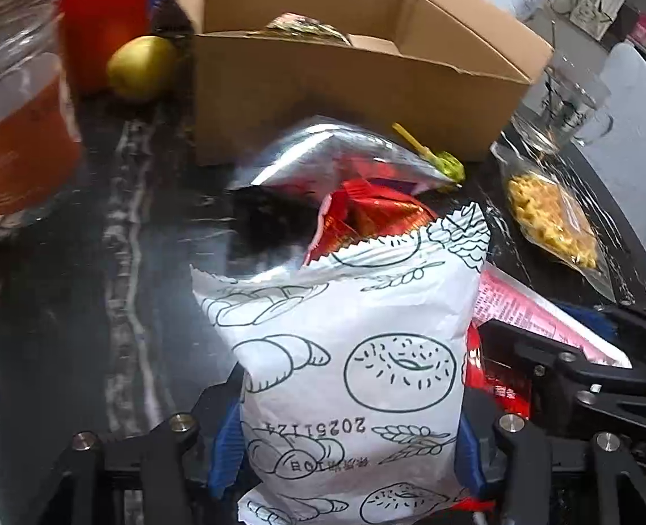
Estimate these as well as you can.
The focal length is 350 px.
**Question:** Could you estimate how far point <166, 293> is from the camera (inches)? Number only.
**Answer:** 6.2

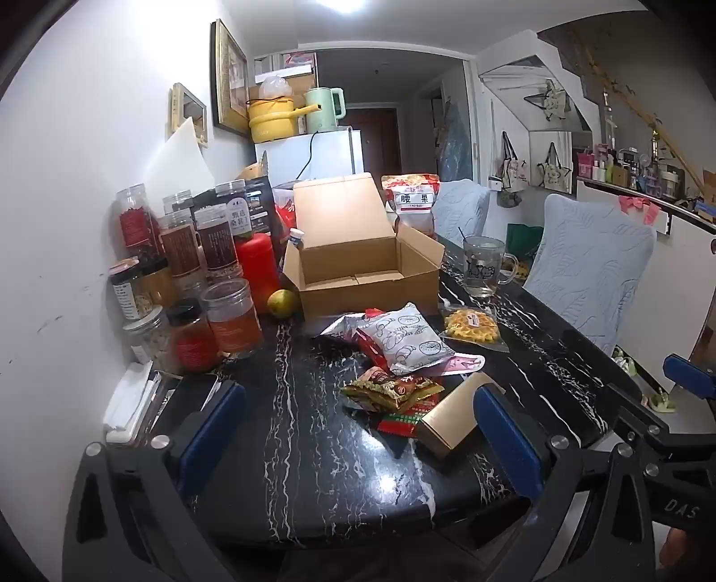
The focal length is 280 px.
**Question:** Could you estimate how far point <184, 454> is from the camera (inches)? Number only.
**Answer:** 2.4

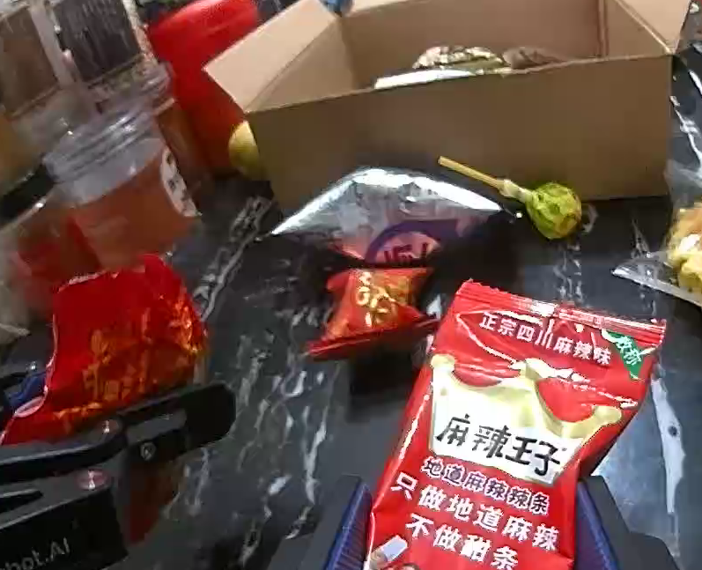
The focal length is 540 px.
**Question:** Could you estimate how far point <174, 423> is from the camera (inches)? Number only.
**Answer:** 5.5

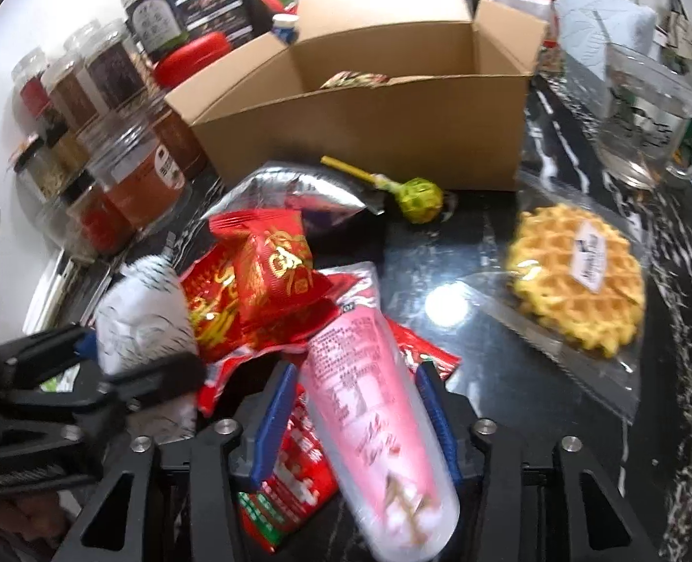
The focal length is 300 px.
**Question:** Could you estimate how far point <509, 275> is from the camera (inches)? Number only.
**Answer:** 5.0

